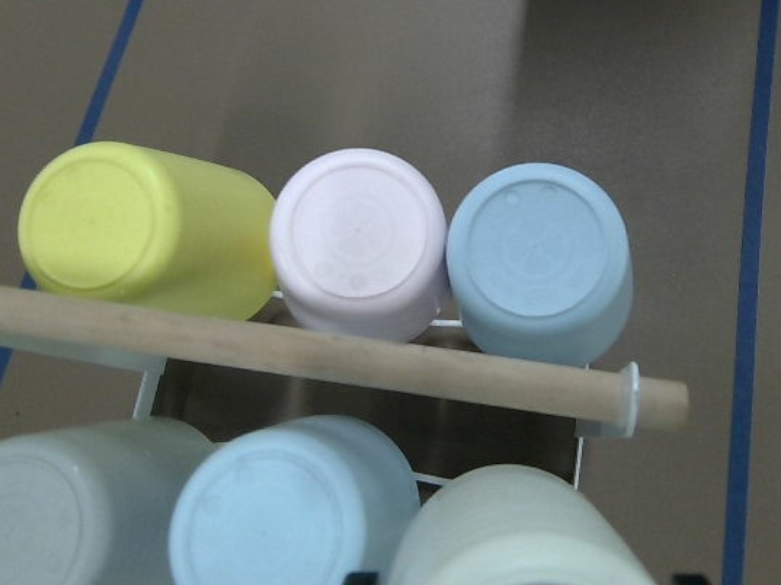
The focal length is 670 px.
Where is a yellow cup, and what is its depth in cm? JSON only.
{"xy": [124, 223], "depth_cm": 22.4}
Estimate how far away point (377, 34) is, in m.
0.424
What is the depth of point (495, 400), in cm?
18.7
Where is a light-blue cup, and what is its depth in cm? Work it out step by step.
Pixel: (538, 251)
Edges: (448, 264), (630, 264)
Span in pixels = 630 - 448 = 182 px
Actual span ≈ 5.7 cm
Distance = focal length · actual span / span in pixels = 670 · 5.7 / 182 = 21.0 cm
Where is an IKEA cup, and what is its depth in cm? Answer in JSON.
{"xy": [309, 499], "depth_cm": 19.6}
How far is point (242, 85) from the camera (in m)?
0.419
